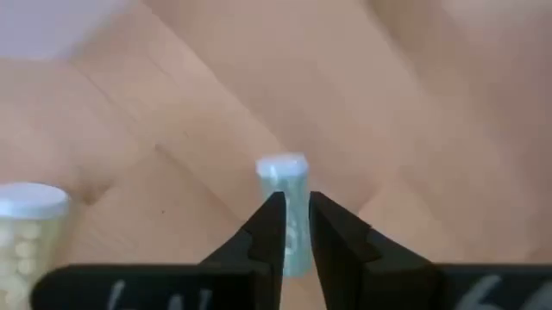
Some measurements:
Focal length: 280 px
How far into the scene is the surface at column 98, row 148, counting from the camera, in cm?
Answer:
14.4 centimetres or so.
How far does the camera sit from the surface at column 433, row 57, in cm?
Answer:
Somewhere near 18.2 centimetres.
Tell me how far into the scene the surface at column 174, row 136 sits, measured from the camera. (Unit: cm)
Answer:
The surface at column 174, row 136 sits about 15.1 centimetres away.
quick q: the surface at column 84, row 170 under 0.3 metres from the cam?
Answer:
Yep
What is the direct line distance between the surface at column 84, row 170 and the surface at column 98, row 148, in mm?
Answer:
The distance is about 14 millimetres.
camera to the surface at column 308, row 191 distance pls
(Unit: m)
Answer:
0.170 metres, roughly.
